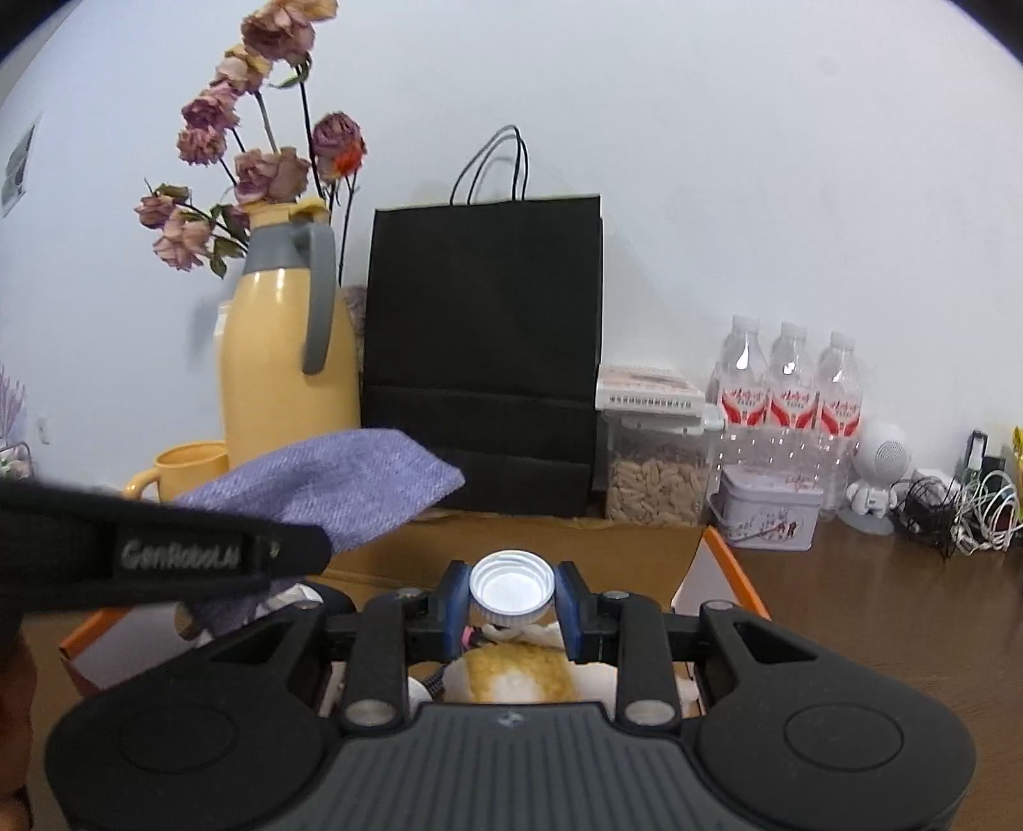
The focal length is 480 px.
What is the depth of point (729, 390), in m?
0.48
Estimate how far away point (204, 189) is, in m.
0.60
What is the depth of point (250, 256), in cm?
36.2
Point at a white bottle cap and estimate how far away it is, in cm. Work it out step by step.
Location: (509, 584)
Endpoints: (511, 550), (511, 626)
Size in pixels = 626 - 550 = 76 px
Actual size: about 2.3 cm
Depth = focal length * actual size / size in pixels = 480 * 2.3 / 76 = 14.5 cm
